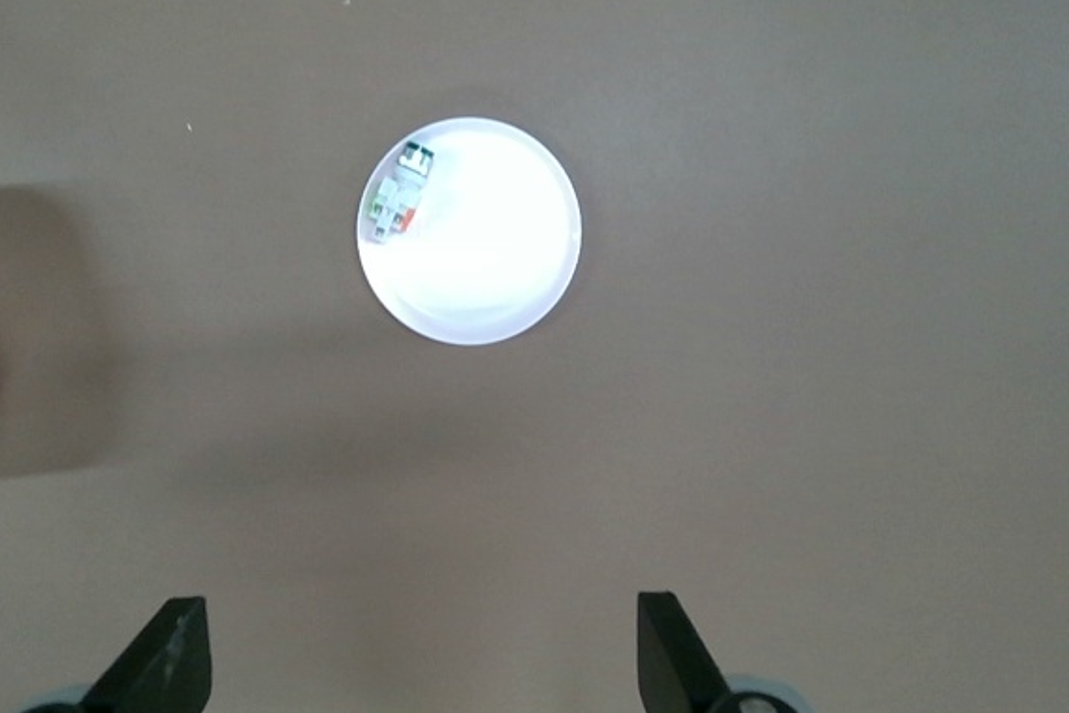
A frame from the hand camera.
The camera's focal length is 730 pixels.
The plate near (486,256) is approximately 18.3 cm in width.
